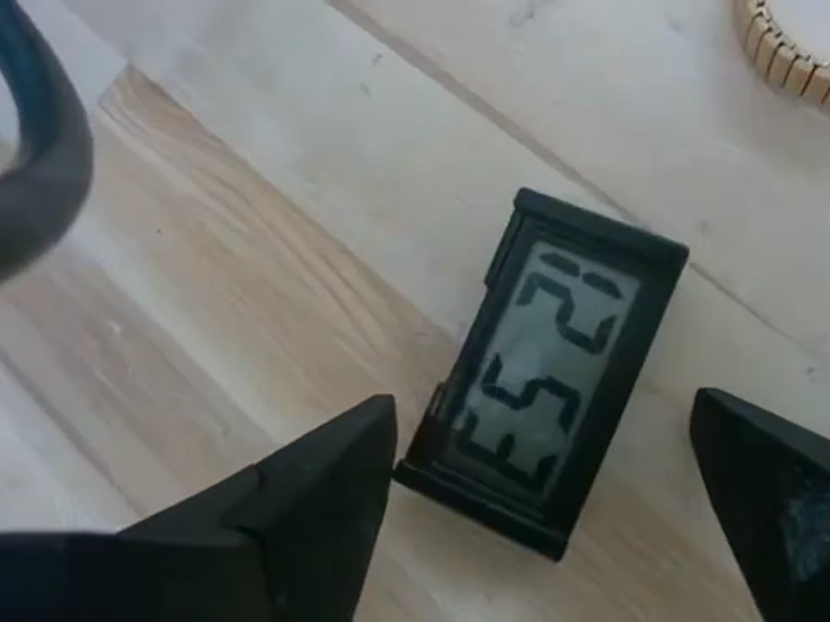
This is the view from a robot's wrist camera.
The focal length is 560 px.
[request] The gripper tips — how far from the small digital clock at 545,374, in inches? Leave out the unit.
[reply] 0.3
